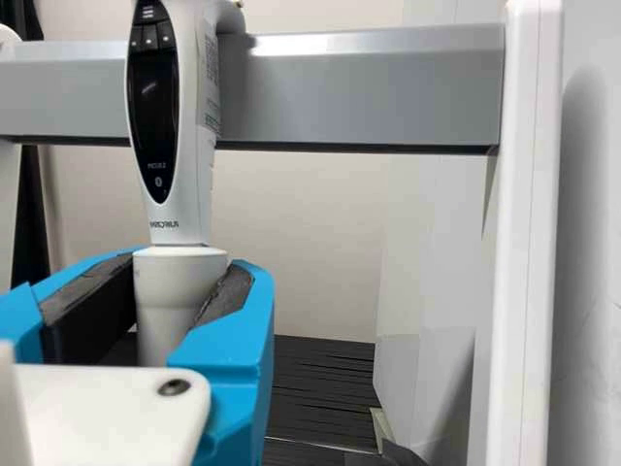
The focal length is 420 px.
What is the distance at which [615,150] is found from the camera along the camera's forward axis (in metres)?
0.164

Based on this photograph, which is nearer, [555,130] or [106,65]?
[555,130]

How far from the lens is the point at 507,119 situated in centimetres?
16.3

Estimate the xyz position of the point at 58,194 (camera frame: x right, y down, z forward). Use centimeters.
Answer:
(-58.6, -9.1, 100.0)

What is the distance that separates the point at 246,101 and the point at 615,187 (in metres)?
0.152

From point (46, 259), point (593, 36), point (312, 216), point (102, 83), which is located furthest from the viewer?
point (46, 259)

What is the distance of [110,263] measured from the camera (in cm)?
11.8

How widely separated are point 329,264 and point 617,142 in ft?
2.408

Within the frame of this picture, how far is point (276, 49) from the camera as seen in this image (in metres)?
0.185

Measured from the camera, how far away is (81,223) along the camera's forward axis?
1.004m

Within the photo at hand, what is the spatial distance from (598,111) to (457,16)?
166 millimetres

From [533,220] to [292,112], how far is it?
10.5 cm

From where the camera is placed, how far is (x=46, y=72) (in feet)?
0.695

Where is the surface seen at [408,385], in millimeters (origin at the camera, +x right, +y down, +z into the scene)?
(86, 132, 370)

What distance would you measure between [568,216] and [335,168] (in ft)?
2.250

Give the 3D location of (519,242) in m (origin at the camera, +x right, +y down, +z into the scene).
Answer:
(0.077, 0.003, 0.156)

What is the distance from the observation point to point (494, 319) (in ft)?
0.518

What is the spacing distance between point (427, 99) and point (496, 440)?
0.431 ft

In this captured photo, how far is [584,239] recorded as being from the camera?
0.179m

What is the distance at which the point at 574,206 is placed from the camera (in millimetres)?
186

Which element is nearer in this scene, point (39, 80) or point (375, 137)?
point (375, 137)

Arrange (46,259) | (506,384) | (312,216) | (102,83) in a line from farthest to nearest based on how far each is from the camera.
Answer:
(46,259) > (312,216) > (102,83) > (506,384)
